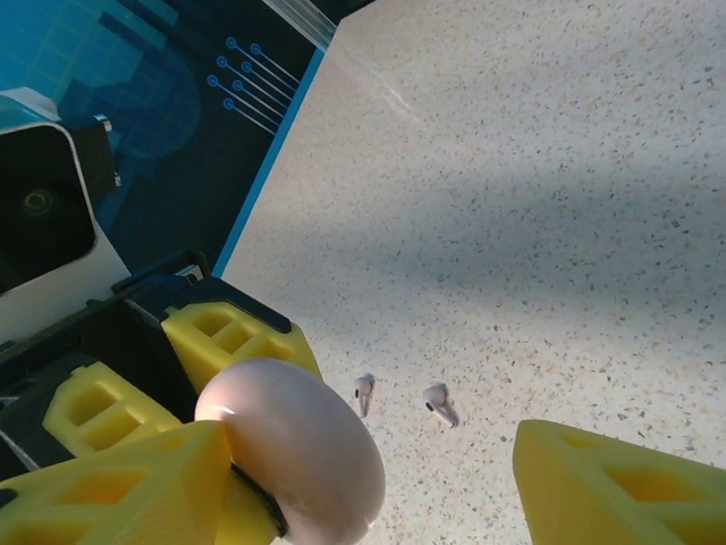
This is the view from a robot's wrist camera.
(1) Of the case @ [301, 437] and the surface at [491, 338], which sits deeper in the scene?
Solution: the surface at [491, 338]
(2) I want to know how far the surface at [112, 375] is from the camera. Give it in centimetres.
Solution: 11.5 cm
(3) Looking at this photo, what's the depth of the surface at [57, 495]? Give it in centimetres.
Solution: 6.4 cm
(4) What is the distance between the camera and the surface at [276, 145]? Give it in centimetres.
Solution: 79.5 cm
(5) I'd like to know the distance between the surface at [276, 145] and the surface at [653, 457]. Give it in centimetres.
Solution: 79.8 cm
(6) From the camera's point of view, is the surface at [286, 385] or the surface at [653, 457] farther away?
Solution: the surface at [286, 385]
